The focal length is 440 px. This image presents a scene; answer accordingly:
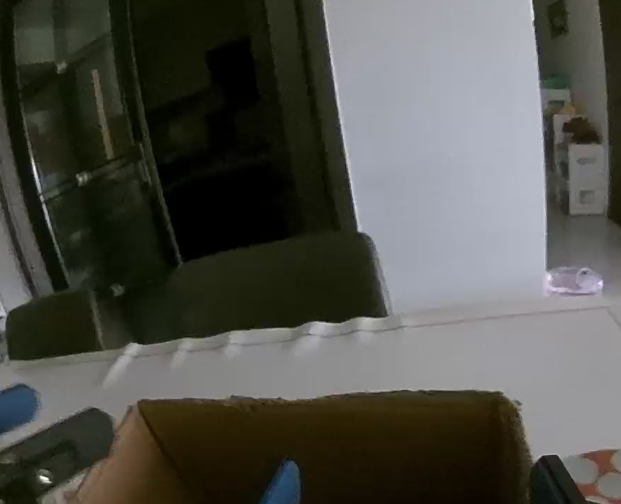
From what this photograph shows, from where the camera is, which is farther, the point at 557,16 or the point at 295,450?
the point at 557,16

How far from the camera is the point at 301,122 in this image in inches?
57.14

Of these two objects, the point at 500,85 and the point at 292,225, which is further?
the point at 292,225

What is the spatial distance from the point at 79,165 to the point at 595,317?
1875 mm

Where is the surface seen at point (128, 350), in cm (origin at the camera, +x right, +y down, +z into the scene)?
(-33.3, 15.7, 72.0)

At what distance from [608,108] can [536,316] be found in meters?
3.113

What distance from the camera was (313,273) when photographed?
0.672 metres

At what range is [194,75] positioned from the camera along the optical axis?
4.908 ft

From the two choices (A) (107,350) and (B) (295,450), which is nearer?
(B) (295,450)

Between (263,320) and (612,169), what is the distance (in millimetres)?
3168

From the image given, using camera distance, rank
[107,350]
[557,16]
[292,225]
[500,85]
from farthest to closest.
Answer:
[557,16], [292,225], [500,85], [107,350]

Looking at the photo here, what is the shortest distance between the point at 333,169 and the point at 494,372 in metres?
0.985

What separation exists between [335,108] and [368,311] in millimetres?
812

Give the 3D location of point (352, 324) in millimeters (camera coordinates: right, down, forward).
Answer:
(59, 103, 604)

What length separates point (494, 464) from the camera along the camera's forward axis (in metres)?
0.202

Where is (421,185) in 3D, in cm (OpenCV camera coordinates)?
(32.9, -20.9, 129.0)

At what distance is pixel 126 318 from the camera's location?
1854 millimetres

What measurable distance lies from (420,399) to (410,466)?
0.047 m

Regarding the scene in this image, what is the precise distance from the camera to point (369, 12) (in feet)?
3.755

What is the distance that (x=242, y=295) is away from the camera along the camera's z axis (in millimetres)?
698

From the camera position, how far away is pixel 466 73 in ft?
3.767

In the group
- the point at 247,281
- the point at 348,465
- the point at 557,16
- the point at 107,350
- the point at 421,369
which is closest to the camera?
the point at 348,465

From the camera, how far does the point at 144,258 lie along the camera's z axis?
1.729 meters
